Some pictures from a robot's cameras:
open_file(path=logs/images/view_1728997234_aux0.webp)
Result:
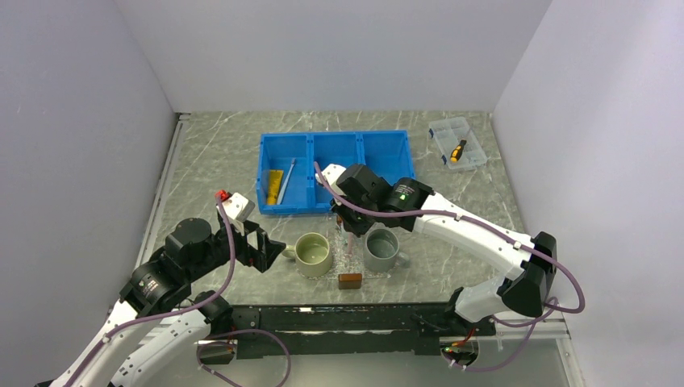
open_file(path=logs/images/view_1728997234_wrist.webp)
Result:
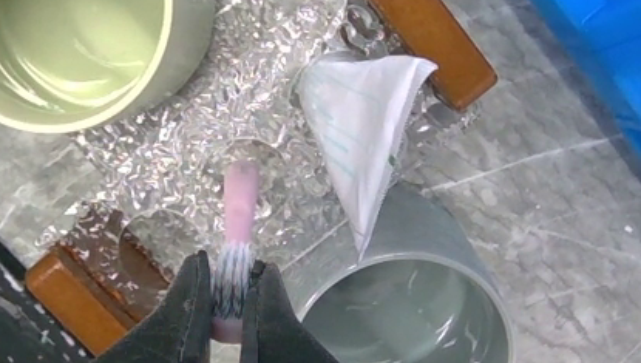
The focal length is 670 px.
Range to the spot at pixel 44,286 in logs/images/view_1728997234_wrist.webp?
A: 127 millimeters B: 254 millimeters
B
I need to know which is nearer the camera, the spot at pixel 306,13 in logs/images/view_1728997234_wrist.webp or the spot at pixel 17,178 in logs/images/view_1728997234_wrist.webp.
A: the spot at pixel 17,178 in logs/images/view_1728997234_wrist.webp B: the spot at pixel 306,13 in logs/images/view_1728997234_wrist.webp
B
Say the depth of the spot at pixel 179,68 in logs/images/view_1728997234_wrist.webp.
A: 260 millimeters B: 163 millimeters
A
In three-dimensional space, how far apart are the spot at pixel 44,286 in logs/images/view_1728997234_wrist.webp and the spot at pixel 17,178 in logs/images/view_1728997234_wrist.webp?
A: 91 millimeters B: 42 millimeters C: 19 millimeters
A
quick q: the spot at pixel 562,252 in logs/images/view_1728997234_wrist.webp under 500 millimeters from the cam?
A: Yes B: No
A
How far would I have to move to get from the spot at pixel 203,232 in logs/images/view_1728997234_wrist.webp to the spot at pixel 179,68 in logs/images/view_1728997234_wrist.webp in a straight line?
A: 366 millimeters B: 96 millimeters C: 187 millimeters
B
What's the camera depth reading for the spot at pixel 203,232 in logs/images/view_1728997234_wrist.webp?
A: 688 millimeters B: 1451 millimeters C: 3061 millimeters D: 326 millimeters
D
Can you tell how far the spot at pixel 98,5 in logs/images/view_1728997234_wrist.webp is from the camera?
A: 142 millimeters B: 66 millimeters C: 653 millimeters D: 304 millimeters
D
